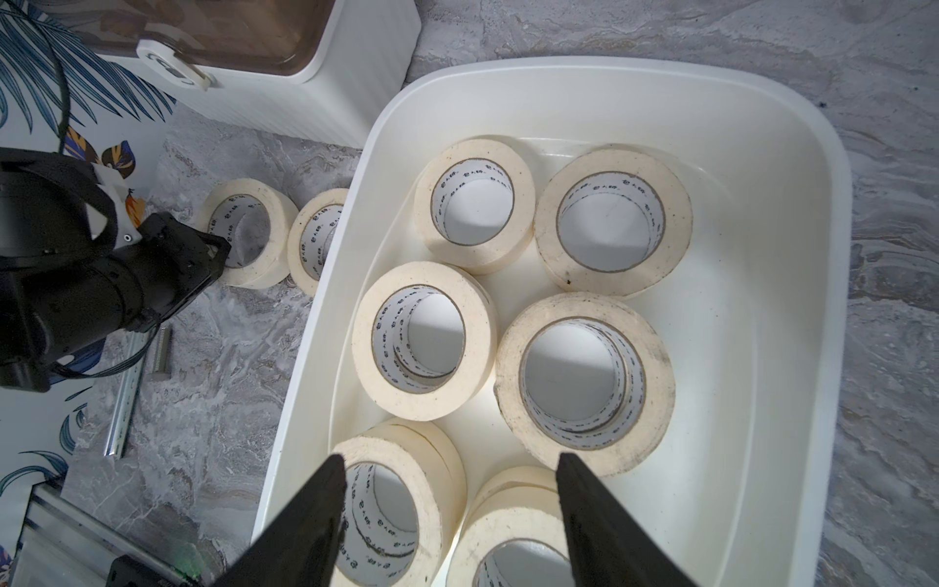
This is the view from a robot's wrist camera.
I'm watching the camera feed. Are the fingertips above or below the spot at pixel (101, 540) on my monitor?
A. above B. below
A.
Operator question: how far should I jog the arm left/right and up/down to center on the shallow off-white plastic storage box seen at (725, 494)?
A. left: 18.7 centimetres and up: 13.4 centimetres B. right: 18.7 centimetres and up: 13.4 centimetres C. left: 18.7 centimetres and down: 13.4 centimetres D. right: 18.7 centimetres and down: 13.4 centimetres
D.
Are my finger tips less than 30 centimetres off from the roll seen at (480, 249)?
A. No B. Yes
B.
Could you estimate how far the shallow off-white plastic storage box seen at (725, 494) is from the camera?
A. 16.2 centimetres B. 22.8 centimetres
B.
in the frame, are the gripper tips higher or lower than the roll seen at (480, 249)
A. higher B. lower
B.
